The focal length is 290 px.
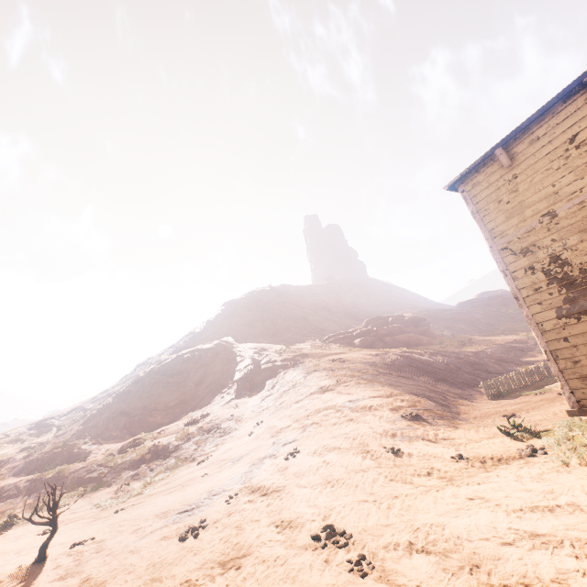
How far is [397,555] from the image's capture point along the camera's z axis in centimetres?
464

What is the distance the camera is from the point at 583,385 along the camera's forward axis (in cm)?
614

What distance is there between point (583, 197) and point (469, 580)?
708 cm

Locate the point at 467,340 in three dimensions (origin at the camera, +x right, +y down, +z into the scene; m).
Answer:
(19.17, 5.21, 32.38)

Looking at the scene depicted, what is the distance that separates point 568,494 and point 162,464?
18.2 meters

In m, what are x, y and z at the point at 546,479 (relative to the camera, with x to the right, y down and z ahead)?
(5.07, 3.73, 5.89)

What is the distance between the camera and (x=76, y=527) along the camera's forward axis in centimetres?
1086

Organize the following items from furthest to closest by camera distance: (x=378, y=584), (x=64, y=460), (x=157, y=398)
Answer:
(x=157, y=398)
(x=64, y=460)
(x=378, y=584)

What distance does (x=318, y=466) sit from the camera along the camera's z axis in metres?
9.10

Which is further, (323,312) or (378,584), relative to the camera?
(323,312)

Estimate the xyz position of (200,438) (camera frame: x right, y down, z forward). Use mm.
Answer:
(-5714, 8923, 18016)

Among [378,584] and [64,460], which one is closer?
[378,584]

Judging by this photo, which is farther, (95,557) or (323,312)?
(323,312)

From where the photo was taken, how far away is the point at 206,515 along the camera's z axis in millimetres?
8109

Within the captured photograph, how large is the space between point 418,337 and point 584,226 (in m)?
29.6

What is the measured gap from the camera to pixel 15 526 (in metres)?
14.1

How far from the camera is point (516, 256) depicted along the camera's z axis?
23.2 ft

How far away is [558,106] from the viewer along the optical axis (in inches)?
247

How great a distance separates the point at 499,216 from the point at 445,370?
55.7ft

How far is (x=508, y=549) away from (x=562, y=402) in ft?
35.6

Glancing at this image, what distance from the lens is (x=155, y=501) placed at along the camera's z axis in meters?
11.4

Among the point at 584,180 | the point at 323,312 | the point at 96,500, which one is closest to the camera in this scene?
the point at 584,180

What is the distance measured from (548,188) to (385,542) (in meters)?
7.88
